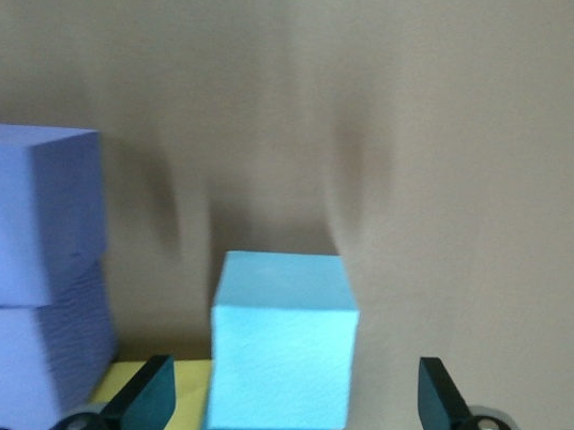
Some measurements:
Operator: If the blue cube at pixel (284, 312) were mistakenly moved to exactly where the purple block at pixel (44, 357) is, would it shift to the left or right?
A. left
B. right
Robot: A
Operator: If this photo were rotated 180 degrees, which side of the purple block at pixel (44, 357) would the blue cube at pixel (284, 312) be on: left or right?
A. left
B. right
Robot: A
